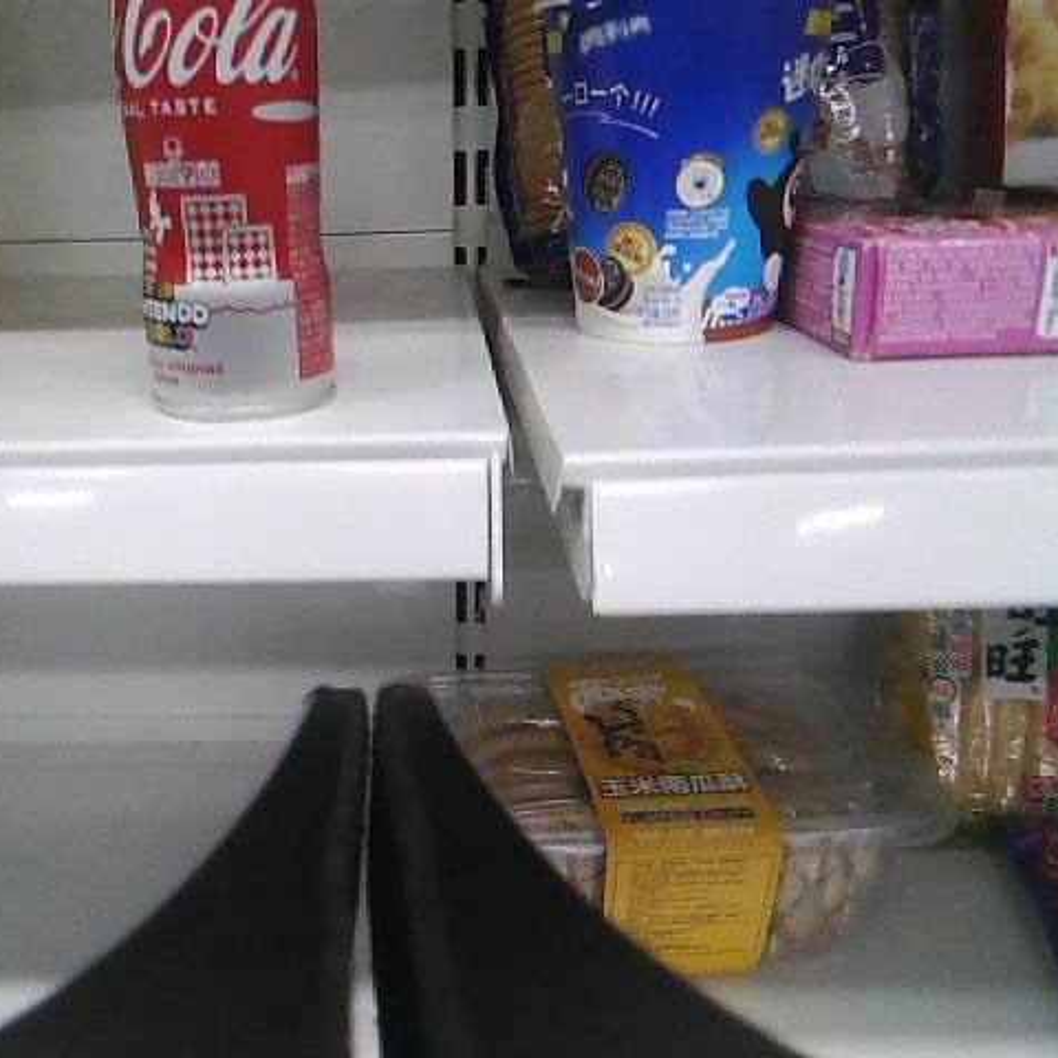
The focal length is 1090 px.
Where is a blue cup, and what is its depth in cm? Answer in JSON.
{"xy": [679, 166], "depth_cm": 33.8}
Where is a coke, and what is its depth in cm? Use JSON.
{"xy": [230, 219], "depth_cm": 27.7}
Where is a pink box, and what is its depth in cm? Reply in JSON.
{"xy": [924, 276], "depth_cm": 31.2}
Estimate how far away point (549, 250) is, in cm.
48.3
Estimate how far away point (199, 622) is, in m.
0.683
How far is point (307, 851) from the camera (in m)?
0.083
